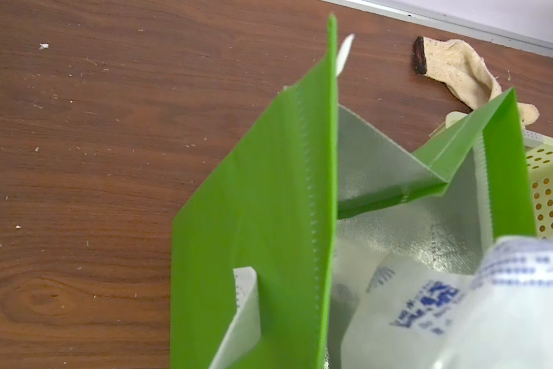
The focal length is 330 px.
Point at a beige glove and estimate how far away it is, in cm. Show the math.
Location: (451, 63)
Edges: (446, 85), (471, 47)
Size in the image = √((471 − 446)² + (85 − 47)²) = 45 px
Actual size ≈ 6.8 cm
Distance = focal length × actual size / size in the image = 330 × 6.8 / 45 = 49.9 cm
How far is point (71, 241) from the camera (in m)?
0.30
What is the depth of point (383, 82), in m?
0.47
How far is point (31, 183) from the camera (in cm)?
30.0
